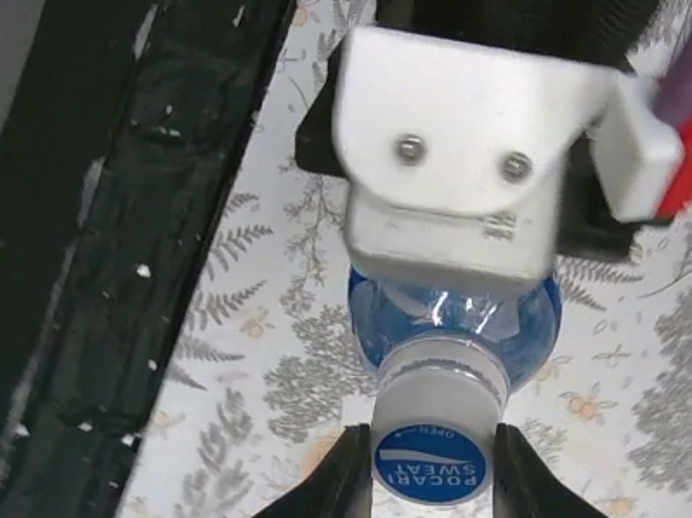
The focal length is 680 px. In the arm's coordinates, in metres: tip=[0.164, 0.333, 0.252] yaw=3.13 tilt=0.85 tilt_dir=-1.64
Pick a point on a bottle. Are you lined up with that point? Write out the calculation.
Bottle: at (448, 356)
Going straight down, the gripper lands at: (436, 441)
Error right in the image ≈ 0.003 m
Error up in the image ≈ 0.018 m
Image right, in the arm's axes = (cos(yaw), sin(yaw)) = (cos(3.13), sin(3.13)) = (-1.000, 0.012)
Image up, in the arm's axes = (-sin(yaw), cos(yaw)) = (-0.012, -1.000)
Move = error right * image right + error up * image up = 0.003 * (-1.000, 0.012) + 0.018 * (-0.012, -1.000) = (-0.003, -0.018) m
Target = tip + move = (0.164, 0.333) + (-0.003, -0.018) = (0.161, 0.315) m
Distance to move = sqrt((-0.003)^2 + (-0.018)^2) = 0.018 m
Lined up (within 0.02 m)? 0.018 < 0.02, so yes
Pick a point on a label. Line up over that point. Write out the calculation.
Label: at (429, 463)
Going straight down, the gripper lands at: (436, 441)
Error right in the image ≈ -0.002 m
Error up in the image ≈ -0.004 m
Image right, in the arm's axes = (cos(yaw), sin(yaw)) = (cos(3.13), sin(3.13)) = (-1.000, 0.012)
Image up, in the arm's axes = (-sin(yaw), cos(yaw)) = (-0.012, -1.000)
Move = error right * image right + error up * image up = -0.002 * (-1.000, 0.012) + (-0.004) * (-0.012, -1.000) = (0.002, 0.004) m
Target = tip + move = (0.164, 0.333) + (0.002, 0.004) = (0.166, 0.337) m
Distance to move = sqrt(0.002^2 + 0.004^2) = 0.004 m
Already lined up (within 0.02 m)? 0.004 < 0.02, so yes
